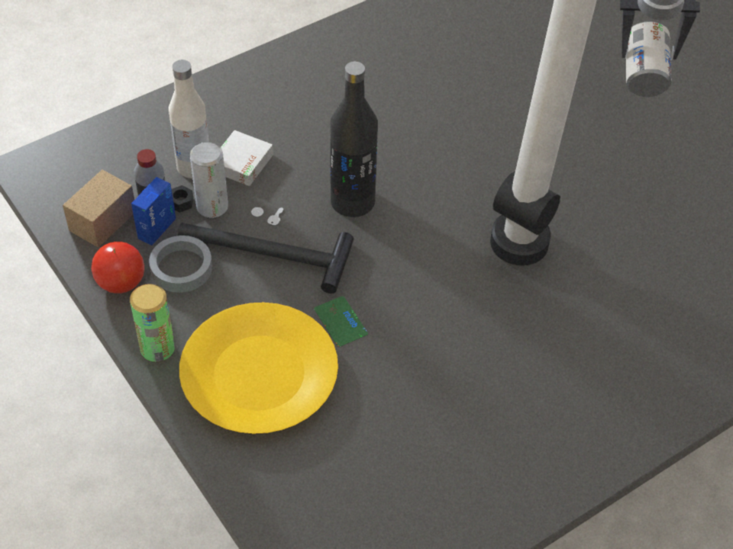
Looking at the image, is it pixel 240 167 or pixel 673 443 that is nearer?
pixel 673 443

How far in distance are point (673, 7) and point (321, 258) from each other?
684mm

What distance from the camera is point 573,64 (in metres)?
1.817

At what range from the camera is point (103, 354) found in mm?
2710

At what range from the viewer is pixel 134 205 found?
2.051 m

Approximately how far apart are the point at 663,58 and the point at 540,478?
76.0 cm

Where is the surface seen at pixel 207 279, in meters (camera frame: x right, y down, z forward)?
(-0.257, 0.008, 2.069)

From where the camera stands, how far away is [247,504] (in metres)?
1.820

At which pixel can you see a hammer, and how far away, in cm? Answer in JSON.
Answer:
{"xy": [281, 251], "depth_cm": 208.1}

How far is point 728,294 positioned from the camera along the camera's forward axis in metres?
2.072

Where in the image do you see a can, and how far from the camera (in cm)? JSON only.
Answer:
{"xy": [153, 322], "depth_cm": 188.6}

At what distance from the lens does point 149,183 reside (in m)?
2.094

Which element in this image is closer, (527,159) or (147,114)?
(527,159)

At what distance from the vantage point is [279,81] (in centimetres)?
236.1

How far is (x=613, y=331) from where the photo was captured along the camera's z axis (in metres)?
2.022

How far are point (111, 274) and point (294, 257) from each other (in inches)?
11.57

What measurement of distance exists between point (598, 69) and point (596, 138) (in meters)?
0.183

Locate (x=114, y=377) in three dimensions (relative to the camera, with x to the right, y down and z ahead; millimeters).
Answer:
(-524, 215, 2674)

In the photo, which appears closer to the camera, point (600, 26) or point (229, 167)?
point (229, 167)
